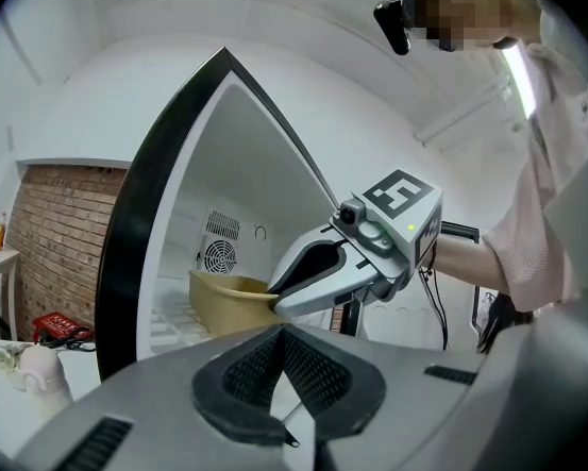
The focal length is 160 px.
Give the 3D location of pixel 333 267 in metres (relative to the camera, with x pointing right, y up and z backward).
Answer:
(0.038, -0.030, -0.151)

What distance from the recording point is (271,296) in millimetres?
143

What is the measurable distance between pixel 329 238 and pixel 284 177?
0.135 meters

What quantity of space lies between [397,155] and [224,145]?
1.603m

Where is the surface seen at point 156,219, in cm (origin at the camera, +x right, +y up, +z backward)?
(-7.1, 0.9, -6.6)

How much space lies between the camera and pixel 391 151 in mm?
1237

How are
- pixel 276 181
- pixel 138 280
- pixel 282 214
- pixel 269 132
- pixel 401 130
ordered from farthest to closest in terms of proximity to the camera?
pixel 401 130
pixel 282 214
pixel 276 181
pixel 269 132
pixel 138 280

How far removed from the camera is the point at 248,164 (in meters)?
0.221

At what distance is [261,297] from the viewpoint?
0.138 m

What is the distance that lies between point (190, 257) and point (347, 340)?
0.965ft

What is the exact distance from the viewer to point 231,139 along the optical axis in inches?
6.79

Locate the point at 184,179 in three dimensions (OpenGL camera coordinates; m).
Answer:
(-0.195, 0.104, -0.243)

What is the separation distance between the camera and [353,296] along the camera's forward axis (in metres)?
0.146

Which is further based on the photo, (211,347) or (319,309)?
(319,309)

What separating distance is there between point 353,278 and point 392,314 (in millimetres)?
301

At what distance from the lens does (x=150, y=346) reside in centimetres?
5.7

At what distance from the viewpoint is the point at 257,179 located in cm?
26.1

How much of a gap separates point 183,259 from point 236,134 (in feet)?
0.760

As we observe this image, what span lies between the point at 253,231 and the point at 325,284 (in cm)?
31.3

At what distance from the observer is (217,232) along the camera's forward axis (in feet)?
1.053

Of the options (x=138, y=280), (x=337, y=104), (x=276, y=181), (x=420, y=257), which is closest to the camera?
(x=138, y=280)

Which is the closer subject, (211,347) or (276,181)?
(211,347)

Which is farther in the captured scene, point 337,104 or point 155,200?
point 337,104
